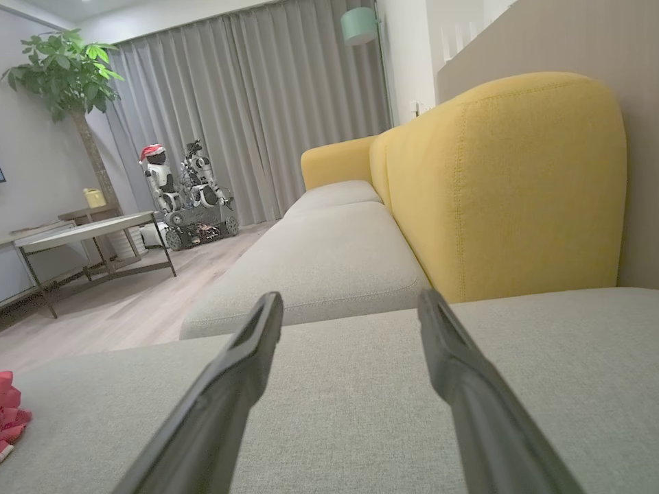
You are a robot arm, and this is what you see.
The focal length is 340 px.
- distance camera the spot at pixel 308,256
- approx. 0.88 metres
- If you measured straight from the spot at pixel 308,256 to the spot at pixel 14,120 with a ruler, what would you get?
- approx. 3.17 metres
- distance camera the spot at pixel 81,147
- approx. 3.34 metres
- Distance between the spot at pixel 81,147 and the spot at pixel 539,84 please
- approx. 3.94 metres
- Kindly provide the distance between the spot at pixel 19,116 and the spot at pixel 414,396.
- approx. 3.71 metres
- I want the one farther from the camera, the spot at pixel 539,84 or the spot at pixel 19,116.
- the spot at pixel 19,116
